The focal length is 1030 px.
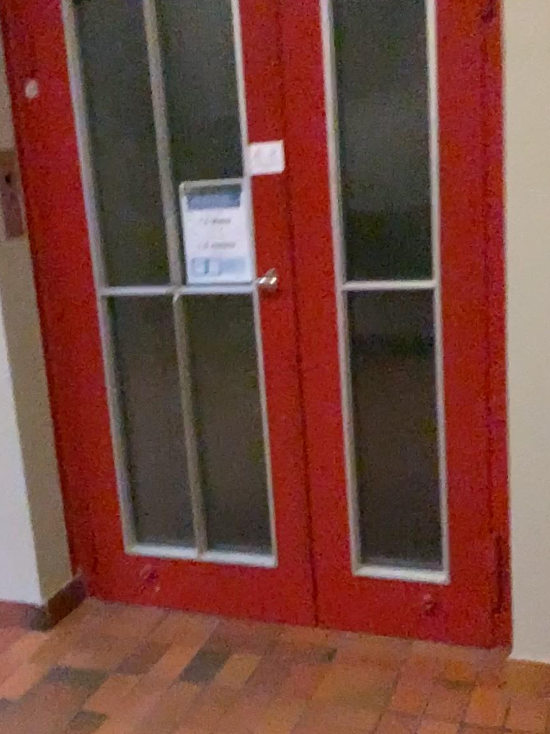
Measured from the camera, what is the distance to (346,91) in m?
2.84

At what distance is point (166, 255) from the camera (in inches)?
123

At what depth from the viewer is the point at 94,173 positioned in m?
3.97

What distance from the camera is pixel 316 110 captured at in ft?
9.30

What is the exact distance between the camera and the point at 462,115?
2.70 meters

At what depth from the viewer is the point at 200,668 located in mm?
2991

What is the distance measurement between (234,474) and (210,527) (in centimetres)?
21

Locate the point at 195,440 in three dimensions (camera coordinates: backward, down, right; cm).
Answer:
(-324, 23, -25)

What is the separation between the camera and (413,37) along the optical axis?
271 cm

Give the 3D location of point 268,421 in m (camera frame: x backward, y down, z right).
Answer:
(-3.10, 0.16, -0.02)

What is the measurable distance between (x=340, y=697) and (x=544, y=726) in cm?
54

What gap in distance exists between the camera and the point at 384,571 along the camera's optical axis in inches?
123

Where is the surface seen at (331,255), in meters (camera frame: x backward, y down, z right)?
(-2.92, -0.31, 0.16)

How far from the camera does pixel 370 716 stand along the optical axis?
2687mm

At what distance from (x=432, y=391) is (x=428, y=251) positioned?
0.39 m
